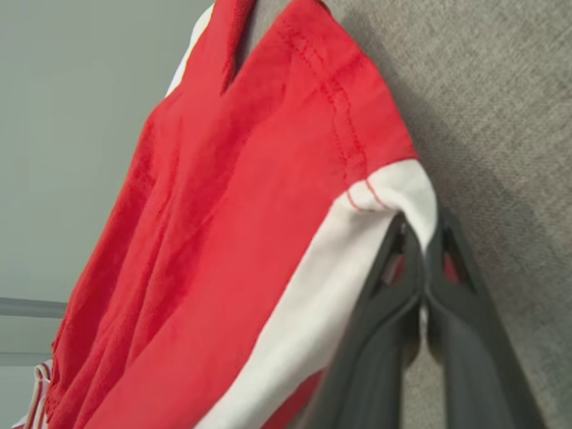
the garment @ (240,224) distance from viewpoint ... 197 mm.
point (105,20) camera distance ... 677 mm.
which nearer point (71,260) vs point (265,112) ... Point (265,112).
